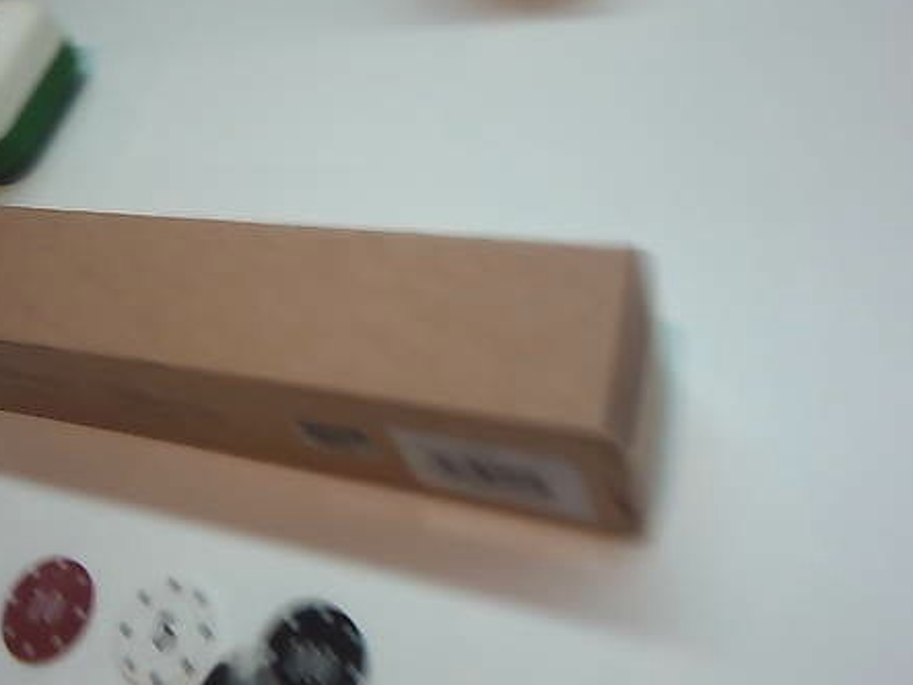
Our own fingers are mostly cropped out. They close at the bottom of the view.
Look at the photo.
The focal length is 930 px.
Euclidean distance to the black chip at 314,644 from fingertips: 23cm
the rectangular box at 444,366 depth: 28cm
approach-axis distance from fingertips to the white chip at 167,636: 16cm
the white chip at 167,636 left/right from fingers: 5cm to the left
